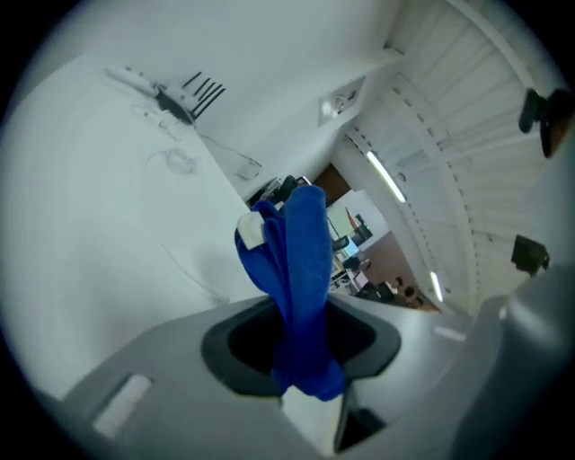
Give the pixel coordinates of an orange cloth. I'd need a view that shows the orange cloth, and this one doesn't.
More than 6 cm between the camera and the point at column 278, row 304? Yes or no? Yes.
What's the camera depth reading for the point at column 184, row 143 (centimetres)? 32 cm.
Locate the blue cloth and estimate the distance from the camera (centimetres). column 302, row 269, 9 cm
